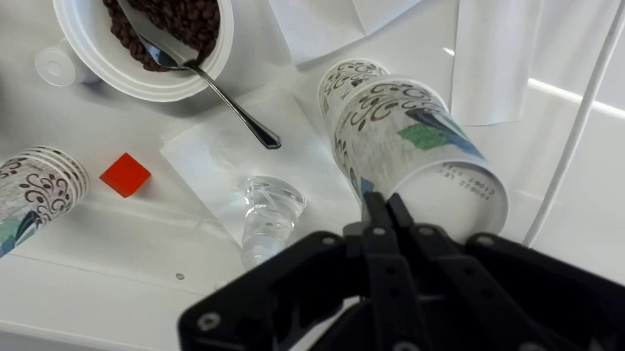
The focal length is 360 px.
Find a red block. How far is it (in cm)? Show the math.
Position in the image: (127, 174)
Endpoints: (113, 188), (138, 162)
Apparent size = √((138 - 113)² + (188 - 162)²) = 36 px
True size ≈ 4.3 cm
Depth = focal length · true size / apparent size = 360 · 4.3 / 36 = 43.0 cm
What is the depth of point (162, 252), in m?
0.530
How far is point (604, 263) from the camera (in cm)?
52.2
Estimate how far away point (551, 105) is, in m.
0.404
